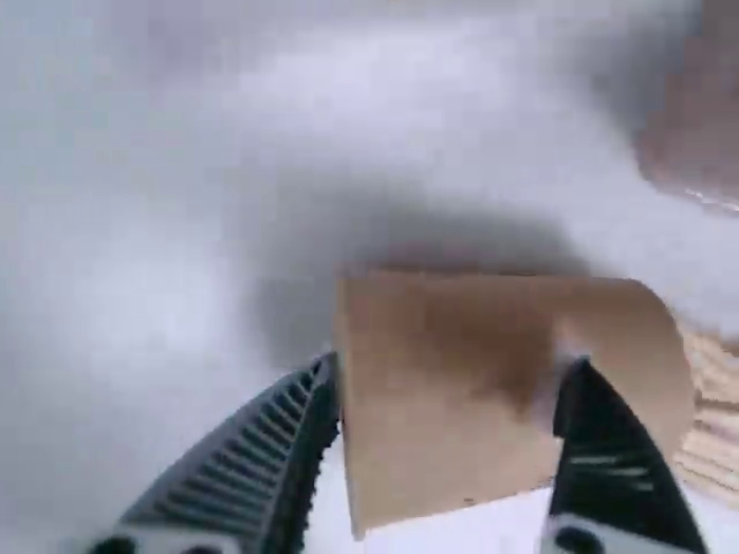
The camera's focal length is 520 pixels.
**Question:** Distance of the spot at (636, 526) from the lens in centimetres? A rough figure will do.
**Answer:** 8 cm

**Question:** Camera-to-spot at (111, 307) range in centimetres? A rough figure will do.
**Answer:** 18 cm

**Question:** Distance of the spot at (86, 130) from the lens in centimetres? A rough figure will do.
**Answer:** 16 cm

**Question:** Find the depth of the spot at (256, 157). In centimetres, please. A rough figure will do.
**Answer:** 17 cm

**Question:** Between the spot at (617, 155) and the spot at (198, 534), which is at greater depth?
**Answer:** the spot at (617, 155)

